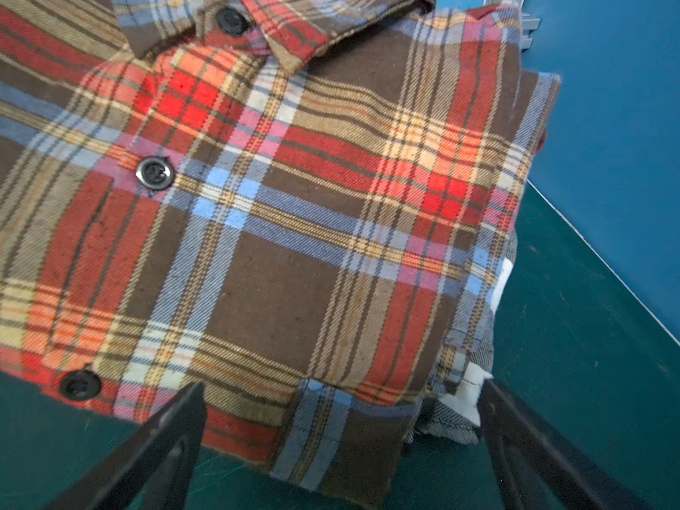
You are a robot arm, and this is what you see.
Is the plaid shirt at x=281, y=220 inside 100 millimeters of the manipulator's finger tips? yes
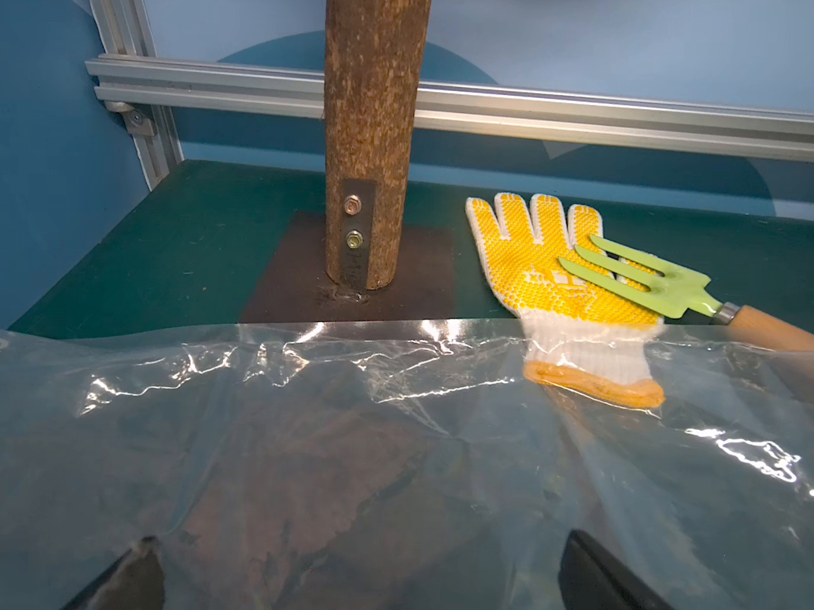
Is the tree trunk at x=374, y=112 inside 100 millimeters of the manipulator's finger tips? no
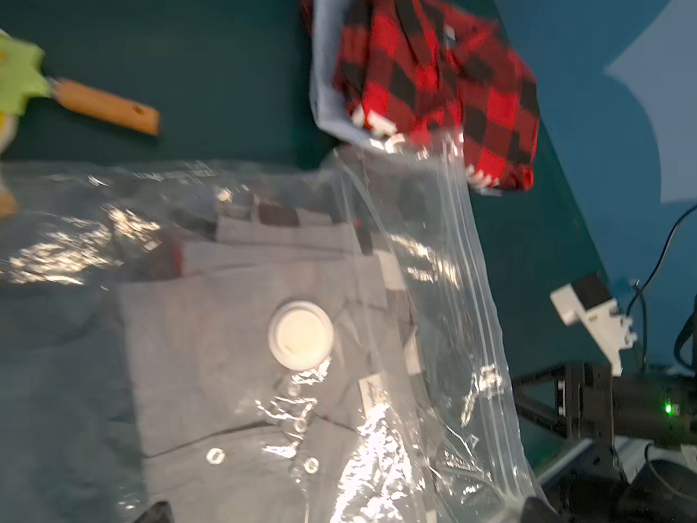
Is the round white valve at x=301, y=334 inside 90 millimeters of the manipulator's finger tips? no
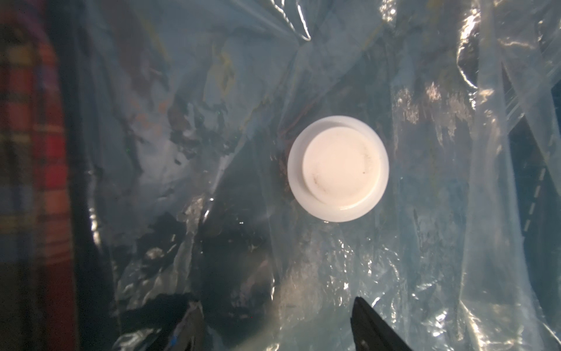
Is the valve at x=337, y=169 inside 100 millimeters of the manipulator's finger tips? yes
